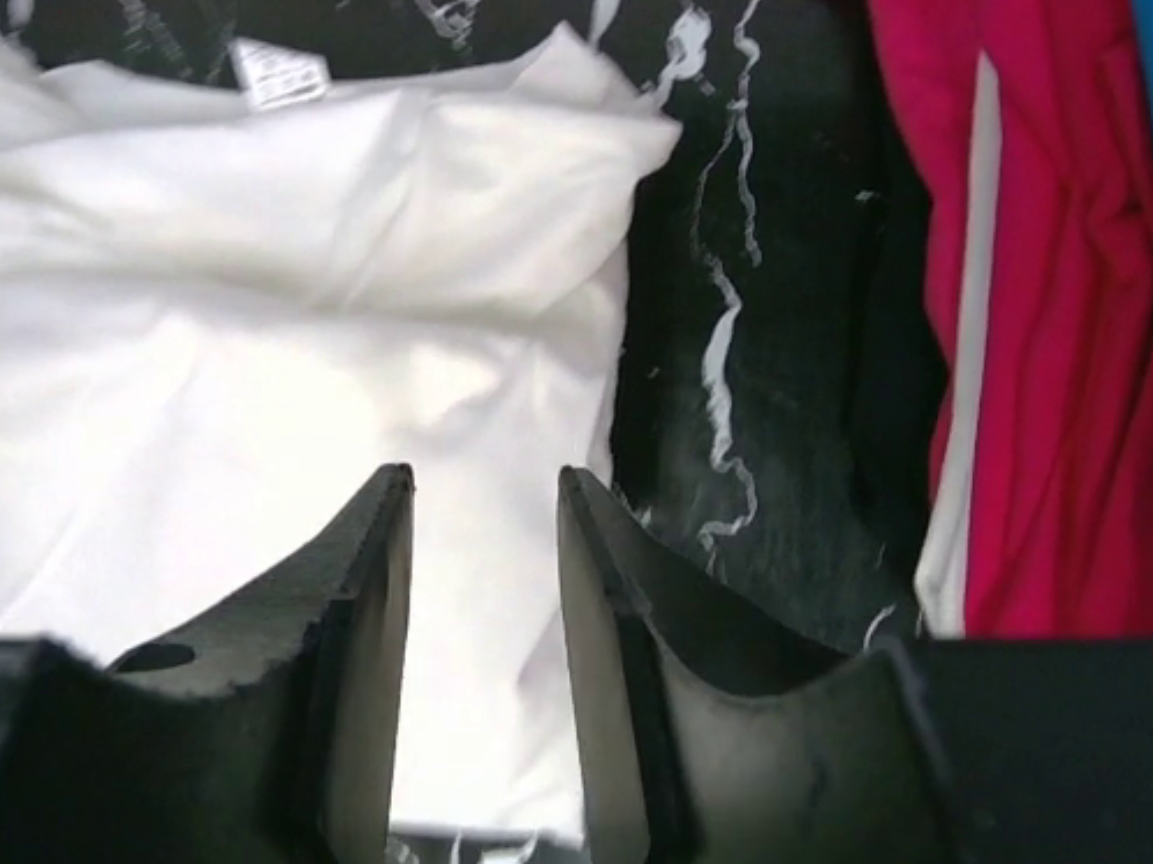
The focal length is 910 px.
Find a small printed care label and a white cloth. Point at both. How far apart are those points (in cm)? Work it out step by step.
Small printed care label: at (276, 77), depth ≈ 27.7 cm
White cloth: at (188, 309), depth ≈ 24.6 cm
Gap in the image plane ≈ 7.5 cm
Depth gap = 27.7 − 24.6 = 3.1 cm
Distance = √(gap in the image plane² + depth gap²) = √(7.5² + 3.1²) = 8.1 cm
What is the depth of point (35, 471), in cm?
27.8
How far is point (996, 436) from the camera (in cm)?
21.8
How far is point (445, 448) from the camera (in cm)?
23.9
